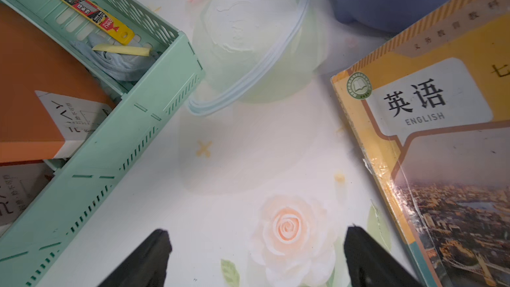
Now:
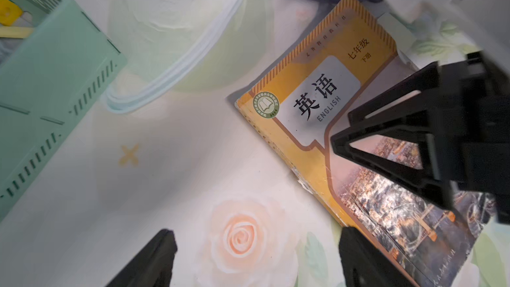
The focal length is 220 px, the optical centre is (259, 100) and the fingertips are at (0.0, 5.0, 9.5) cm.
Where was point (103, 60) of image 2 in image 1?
[191, 74]
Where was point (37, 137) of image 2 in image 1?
[145, 129]
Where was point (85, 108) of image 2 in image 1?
[174, 109]
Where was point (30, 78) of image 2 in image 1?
[153, 87]
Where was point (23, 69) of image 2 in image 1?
[151, 80]
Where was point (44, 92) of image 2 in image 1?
[157, 97]
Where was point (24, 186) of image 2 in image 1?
[131, 163]
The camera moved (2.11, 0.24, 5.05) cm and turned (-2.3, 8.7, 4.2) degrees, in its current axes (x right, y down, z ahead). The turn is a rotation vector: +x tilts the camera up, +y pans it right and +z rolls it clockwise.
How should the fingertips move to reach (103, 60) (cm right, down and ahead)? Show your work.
Same point in image 1: (191, 74)
Lens distortion: small
With the camera's turn undone = (191, 74) rotated by (2.3, -8.7, -4.2) degrees = (150, 70)
Shift in x = 150 − 103 = 47 px
Pixels from centre = 150 − 259 = -109 px
Depth = (focal length × move right − pixels from centre × move ahead) ÷ shift = (220 × 2.11 − (-109) × 5.05) ÷ 47 = (464.2 − (-550.45)) ÷ 47 = 1014.65 ÷ 47 = 21.6 cm
Right of the camera = (x − centre x) × depth ÷ focal length = (103 − 259) × 21.6 ÷ 220 = -15.3 cm
Down from the camera = (y − centre y) × depth ÷ focal length = (60 − 100) × 21.6 ÷ 220 = -3.9 cm
Offset = (right, down, depth) − fingertips = (-15.3, -3.9, 21.6) − (0.0, 5.0, 9.5) = (-15.3, -8.9, 12.1) cm
Between the fingers? no
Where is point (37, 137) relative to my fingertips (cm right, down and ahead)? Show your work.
Same point in image 1: (145, 129)
Lens distortion: small
With the camera's turn undone = (145, 129) rotated by (2.3, -8.7, -4.2) degrees = (102, 133)
Shift in x = 102 − 37 = 65 px
Pixels from centre = 102 − 259 = -157 px
Depth = (focal length × move right − pixels from centre × move ahead) ÷ shift = (220 × 2.11 − (-157) × 5.05) ÷ 65 = (464.2 − (-792.85)) ÷ 65 = 1257.05 ÷ 65 = 19.3 cm
Right of the camera ≈ -19.5 cm
Down from the camera ≈ 3.0 cm
Offset = (right, down, depth) − fingertips = (-19.5, 3.0, 19.3) − (0.0, 5.0, 9.5) = (-19.5, -2.0, 9.8) cm
Between the fingers? no
